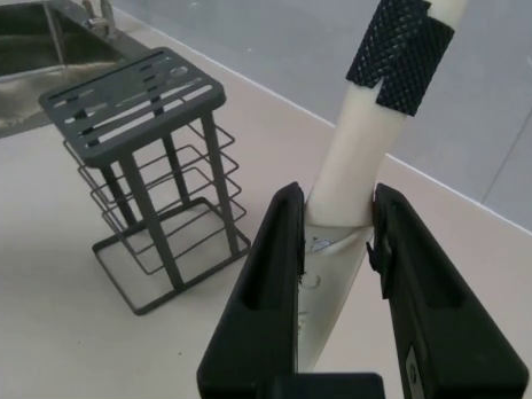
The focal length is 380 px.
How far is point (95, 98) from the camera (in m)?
0.291
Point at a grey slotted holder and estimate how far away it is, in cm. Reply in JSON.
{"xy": [123, 110], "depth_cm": 27.9}
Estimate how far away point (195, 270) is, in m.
0.417
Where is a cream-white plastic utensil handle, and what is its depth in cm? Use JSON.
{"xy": [344, 195], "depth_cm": 11.2}
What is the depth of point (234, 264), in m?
0.429
